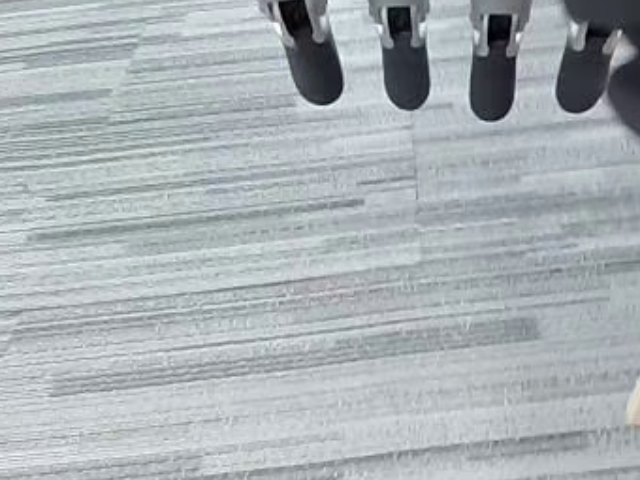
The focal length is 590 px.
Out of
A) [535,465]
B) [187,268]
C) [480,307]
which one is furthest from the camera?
[187,268]

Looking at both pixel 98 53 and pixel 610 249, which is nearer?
pixel 610 249

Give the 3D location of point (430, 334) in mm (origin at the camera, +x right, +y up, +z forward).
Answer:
(109, -93, 572)

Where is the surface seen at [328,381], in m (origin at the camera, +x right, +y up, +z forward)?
(0.010, -0.133, 0.565)

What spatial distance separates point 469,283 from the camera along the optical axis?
1.969 ft

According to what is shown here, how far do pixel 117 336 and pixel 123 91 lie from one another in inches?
17.01

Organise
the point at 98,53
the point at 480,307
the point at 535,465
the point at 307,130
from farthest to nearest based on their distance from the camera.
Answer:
the point at 98,53
the point at 307,130
the point at 480,307
the point at 535,465

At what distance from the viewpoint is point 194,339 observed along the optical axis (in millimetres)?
626

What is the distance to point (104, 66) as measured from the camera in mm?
982

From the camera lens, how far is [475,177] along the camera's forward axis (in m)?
0.693

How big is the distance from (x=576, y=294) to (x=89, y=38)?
87.6cm

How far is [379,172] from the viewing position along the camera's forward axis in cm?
73.3

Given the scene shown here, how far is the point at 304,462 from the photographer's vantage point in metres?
0.521

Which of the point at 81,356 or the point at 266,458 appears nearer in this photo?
the point at 266,458

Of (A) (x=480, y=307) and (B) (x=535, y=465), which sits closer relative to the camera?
(B) (x=535, y=465)

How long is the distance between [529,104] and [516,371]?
1.300 ft

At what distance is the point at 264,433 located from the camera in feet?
1.786

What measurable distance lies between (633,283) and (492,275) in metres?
0.144

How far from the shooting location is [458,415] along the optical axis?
1.689 feet

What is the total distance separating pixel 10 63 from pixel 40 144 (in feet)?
0.769

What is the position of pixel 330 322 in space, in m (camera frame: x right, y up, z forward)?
(0.012, -0.084, 0.606)

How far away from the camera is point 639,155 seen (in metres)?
0.663

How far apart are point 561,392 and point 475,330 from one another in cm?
10.0
